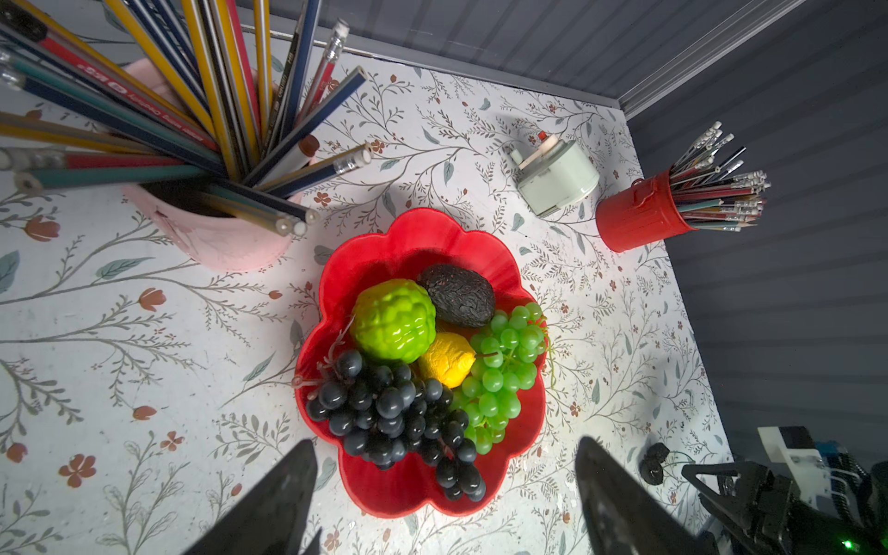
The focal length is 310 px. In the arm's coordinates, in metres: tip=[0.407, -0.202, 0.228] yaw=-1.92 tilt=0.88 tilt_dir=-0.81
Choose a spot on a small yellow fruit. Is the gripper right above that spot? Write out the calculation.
Small yellow fruit: at (444, 357)
Where the gripper would land: (341, 414)
Gap right in the picture: about 0.091 m
Gap up in the picture: about 0.040 m
Picture right, in the arm's axes = (cos(yaw), sin(yaw)) = (cos(-1.92), sin(-1.92)) = (-0.342, -0.940)
Picture up, in the arm's axes = (-sin(yaw), cos(yaw)) = (0.940, -0.342)
Move = gap right * picture right + gap up * picture up = 0.091 * (-0.342, -0.940) + 0.040 * (0.940, -0.342) = (0.006, -0.099) m
Target = tip + move = (0.407, -0.202) + (0.006, -0.099) = (0.413, -0.301) m
Distance to move = sqrt(0.006^2 + (-0.099)^2) = 0.099 m
Lined up (within 0.02 m)? 0.099 >= 0.02, so no
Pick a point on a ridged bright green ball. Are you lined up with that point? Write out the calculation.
Ridged bright green ball: at (395, 318)
Where the gripper would land: (341, 414)
Gap right in the picture: about 0.033 m
Gap up in the picture: about 0.063 m
Picture right, in the arm's axes = (cos(yaw), sin(yaw)) = (cos(-1.92), sin(-1.92)) = (-0.342, -0.940)
Picture up, in the arm's axes = (-sin(yaw), cos(yaw)) = (0.940, -0.342)
Move = gap right * picture right + gap up * picture up = 0.033 * (-0.342, -0.940) + 0.063 * (0.940, -0.342) = (0.048, -0.053) m
Target = tip + move = (0.407, -0.202) + (0.048, -0.053) = (0.455, -0.255) m
Distance to move = sqrt(0.048^2 + (-0.053)^2) = 0.072 m
Lined up (within 0.02 m)? 0.072 >= 0.02, so no
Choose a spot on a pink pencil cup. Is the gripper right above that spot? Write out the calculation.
Pink pencil cup: at (217, 236)
Where the gripper would land: (341, 414)
Gap right in the picture: about -0.085 m
Gap up in the picture: about 0.097 m
Picture right, in the arm's axes = (cos(yaw), sin(yaw)) = (cos(-1.92), sin(-1.92)) = (-0.342, -0.940)
Picture up, in the arm's axes = (-sin(yaw), cos(yaw)) = (0.940, -0.342)
Move = gap right * picture right + gap up * picture up = -0.085 * (-0.342, -0.940) + 0.097 * (0.940, -0.342) = (0.120, 0.047) m
Target = tip + move = (0.407, -0.202) + (0.120, 0.047) = (0.527, -0.155) m
Distance to move = sqrt(0.120^2 + 0.047^2) = 0.129 m
Lined up (within 0.02 m)? 0.129 >= 0.02, so no
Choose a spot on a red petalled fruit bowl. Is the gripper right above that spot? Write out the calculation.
Red petalled fruit bowl: at (407, 241)
Where the gripper would land: (341, 414)
Gap right in the picture: about 0.058 m
Gap up in the picture: about 0.145 m
Picture right, in the arm's axes = (cos(yaw), sin(yaw)) = (cos(-1.92), sin(-1.92)) = (-0.342, -0.940)
Picture up, in the arm's axes = (-sin(yaw), cos(yaw)) = (0.940, -0.342)
Move = gap right * picture right + gap up * picture up = 0.058 * (-0.342, -0.940) + 0.145 * (0.940, -0.342) = (0.116, -0.104) m
Target = tip + move = (0.407, -0.202) + (0.116, -0.104) = (0.523, -0.306) m
Distance to move = sqrt(0.116^2 + (-0.104)^2) = 0.156 m
Lined up (within 0.02 m)? 0.156 >= 0.02, so no
